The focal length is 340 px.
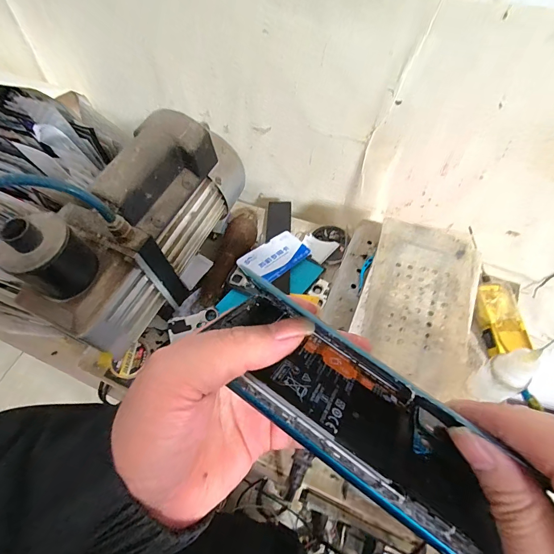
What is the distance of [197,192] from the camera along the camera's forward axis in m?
0.385

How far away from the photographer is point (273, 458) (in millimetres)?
352

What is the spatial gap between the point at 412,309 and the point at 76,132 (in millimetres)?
616

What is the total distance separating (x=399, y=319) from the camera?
0.279m

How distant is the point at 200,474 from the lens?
166 mm

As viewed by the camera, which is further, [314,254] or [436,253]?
[314,254]

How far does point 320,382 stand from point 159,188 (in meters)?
0.268

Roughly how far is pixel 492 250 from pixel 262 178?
351 millimetres

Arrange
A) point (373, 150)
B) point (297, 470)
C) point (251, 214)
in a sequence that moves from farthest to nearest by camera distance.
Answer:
point (251, 214) > point (373, 150) > point (297, 470)

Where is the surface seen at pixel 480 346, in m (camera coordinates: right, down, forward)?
(0.231, 0.079, 0.389)

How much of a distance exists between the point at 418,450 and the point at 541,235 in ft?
1.283

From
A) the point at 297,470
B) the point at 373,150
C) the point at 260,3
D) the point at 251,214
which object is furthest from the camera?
the point at 251,214

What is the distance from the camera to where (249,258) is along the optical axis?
442mm

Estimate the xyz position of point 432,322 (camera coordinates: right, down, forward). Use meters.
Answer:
(0.125, 0.037, 0.276)

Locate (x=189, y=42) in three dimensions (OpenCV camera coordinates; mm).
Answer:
(-109, -291, 425)

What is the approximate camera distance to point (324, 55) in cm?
36.5

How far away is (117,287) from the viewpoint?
315 mm

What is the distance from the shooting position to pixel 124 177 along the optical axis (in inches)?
12.40

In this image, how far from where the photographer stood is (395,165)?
1.427 feet

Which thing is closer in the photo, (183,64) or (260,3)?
(260,3)

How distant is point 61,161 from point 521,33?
70.7 cm

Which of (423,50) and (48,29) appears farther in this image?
(48,29)

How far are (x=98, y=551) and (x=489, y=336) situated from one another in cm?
39.6
